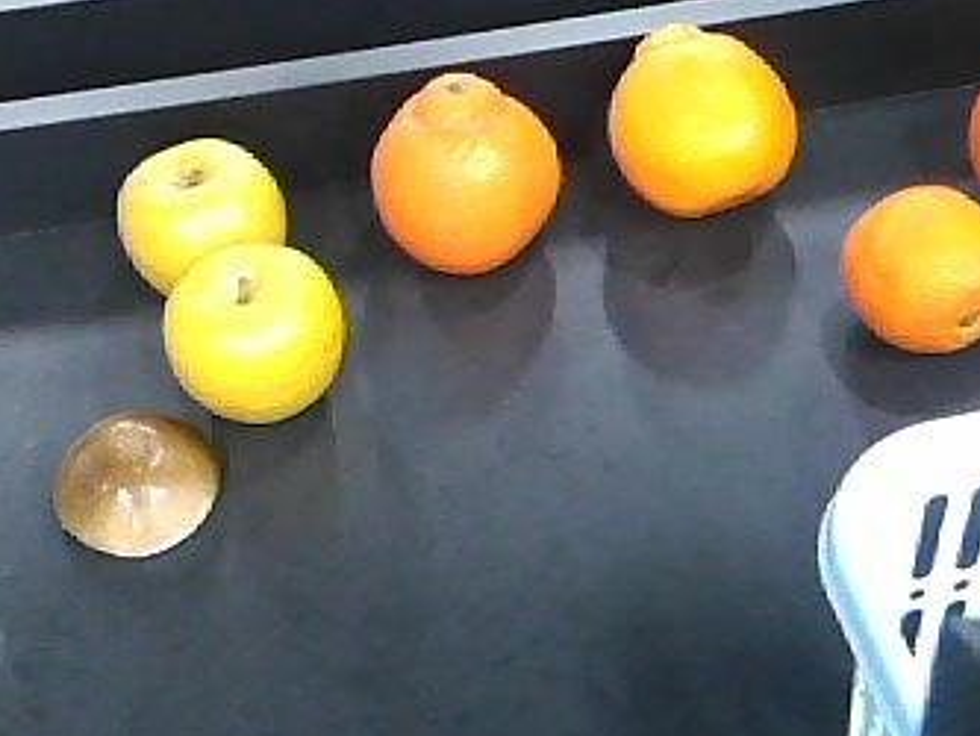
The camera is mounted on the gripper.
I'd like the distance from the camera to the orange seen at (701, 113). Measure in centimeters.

68.8

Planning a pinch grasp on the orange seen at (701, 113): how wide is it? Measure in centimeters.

9.2

